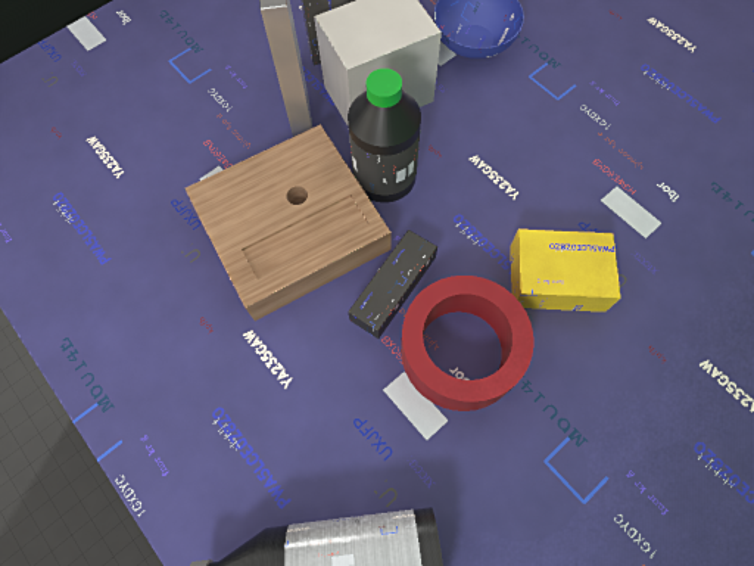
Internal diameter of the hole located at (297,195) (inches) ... 0.8in
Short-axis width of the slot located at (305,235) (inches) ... 1.4in
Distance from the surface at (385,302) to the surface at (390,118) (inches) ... 6.4in
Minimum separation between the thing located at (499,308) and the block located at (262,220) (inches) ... 2.6in
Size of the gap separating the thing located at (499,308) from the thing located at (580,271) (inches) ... 0.4in
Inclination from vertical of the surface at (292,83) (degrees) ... 0°
